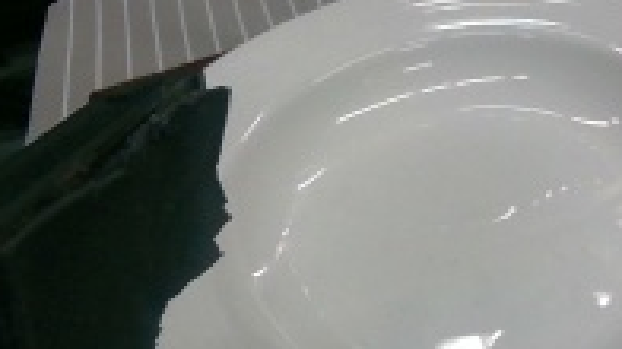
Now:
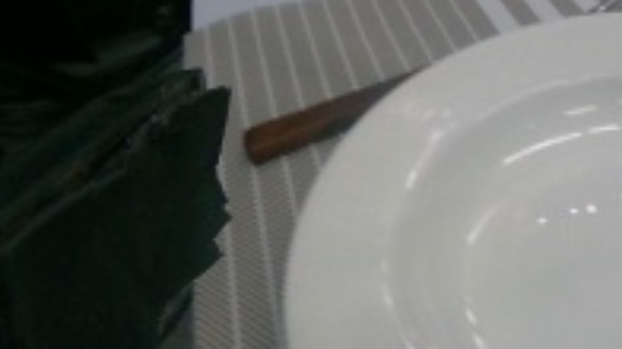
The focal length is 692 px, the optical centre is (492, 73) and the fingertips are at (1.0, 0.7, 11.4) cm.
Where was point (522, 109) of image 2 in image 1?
[368, 67]
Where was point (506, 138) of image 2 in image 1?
[345, 96]
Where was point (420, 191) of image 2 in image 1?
[251, 147]
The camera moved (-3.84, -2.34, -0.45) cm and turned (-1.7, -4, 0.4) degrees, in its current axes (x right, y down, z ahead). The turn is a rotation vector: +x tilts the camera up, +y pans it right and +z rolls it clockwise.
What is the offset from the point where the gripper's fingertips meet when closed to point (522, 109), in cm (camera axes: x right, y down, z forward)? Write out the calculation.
Match in image 1: (368, 67)
Lens distortion: small
Without the rotation = (368, 67) rotated by (1.7, 4, -0.4) degrees = (417, 47)
Parallax in x = 417 - 522 = -105 px
Pixels from centre = 417 - 492 = -75 px
Depth = (focal length * move right - pixels from centre * move ahead) / parallax = (692 * (-3.84) - (-75) * (-0.45)) / (-105) = (-2657.28 - 33.75) / (-105) = -2691.03 / (-105) = 25.6 cm
Right of the camera = (x - centre x) * depth / focal length = (522 - 492) * 25.6 / 692 = 1.1 cm
Down from the camera = (y - centre y) * depth / focal length = (109 - 73) * 25.6 / 692 = 1.3 cm
From the fingertips = (right, down, depth) - fingertips = (1.1, 1.3, 25.6) - (1.0, 0.7, 11.4) = (0.1, 0.6, 14.2) cm
Would the fingertips close on that exact spot? no
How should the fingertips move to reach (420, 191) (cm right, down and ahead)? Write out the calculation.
Match in image 1: (251, 147)
Lens distortion: small
Without the rotation = (251, 147) rotated by (1.7, 4, -0.4) degrees = (305, 126)
Parallax in x = 305 - 420 = -115 px
Pixels from centre = 305 - 492 = -187 px
Depth = (focal length * move right - pixels from centre * move ahead) / parallax = (692 * (-3.84) - (-187) * (-0.45)) / (-115) = (-2657.28 - 84.15) / (-115) = -2741.43 / (-115) = 23.8 cm
Right of the camera = (x - centre x) * depth / focal length = (420 - 492) * 23.8 / 692 = -2.5 cm
Down from the camera = (y - centre y) * depth / focal length = (191 - 73) * 23.8 / 692 = 4.1 cm
From the fingertips = (right, down, depth) - fingertips = (-2.5, 4.1, 23.8) - (1.0, 0.7, 11.4) = (-3.5, 3.4, 12.4) cm
Would the fingertips close on that exact spot? no
